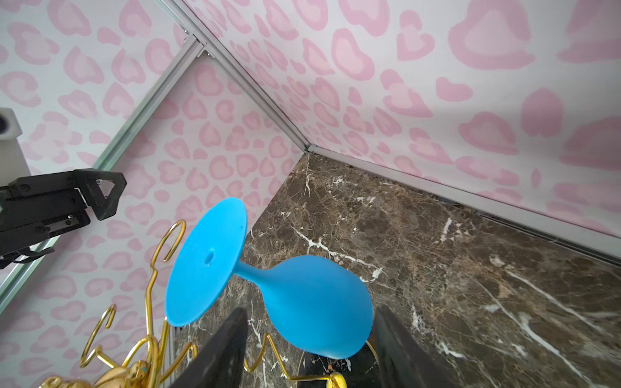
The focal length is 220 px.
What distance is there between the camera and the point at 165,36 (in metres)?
0.506

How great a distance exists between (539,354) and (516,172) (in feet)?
0.619

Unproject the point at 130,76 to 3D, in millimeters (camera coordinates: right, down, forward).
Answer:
(-409, -256, 497)

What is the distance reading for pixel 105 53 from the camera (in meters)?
0.466

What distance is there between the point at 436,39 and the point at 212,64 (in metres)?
0.554

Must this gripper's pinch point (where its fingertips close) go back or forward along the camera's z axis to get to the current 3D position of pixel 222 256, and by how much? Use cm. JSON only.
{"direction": "forward", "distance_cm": 3.2}

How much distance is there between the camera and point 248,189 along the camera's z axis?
28.92 inches

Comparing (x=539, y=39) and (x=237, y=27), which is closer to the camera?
(x=539, y=39)

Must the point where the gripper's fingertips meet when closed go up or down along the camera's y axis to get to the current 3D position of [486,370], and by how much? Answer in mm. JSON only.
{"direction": "down", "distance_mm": 137}

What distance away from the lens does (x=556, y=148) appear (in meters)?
0.212

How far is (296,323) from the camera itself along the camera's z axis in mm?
174

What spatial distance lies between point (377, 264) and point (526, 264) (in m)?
0.192

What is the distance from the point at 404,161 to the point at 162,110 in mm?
587

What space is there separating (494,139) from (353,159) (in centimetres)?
33.6

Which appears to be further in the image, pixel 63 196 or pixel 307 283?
pixel 63 196

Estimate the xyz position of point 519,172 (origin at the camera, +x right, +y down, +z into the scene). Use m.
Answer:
(0.257, -0.026, 0.263)

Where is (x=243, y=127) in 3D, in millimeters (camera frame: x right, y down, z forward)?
(-200, -194, 662)

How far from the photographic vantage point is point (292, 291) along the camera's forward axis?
6.74 inches

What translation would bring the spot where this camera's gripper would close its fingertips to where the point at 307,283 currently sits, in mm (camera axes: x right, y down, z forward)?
(0, 18, 84)

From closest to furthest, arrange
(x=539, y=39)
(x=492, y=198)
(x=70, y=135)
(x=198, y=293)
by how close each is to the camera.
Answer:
(x=198, y=293)
(x=539, y=39)
(x=492, y=198)
(x=70, y=135)

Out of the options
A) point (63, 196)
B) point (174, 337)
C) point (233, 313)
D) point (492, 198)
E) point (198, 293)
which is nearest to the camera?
point (233, 313)

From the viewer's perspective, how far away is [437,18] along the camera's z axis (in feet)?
0.625

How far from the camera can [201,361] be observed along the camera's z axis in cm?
6.6

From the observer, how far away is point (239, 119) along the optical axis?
2.131 feet

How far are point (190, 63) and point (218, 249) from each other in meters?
0.562

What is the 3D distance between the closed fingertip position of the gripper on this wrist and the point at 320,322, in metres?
0.098
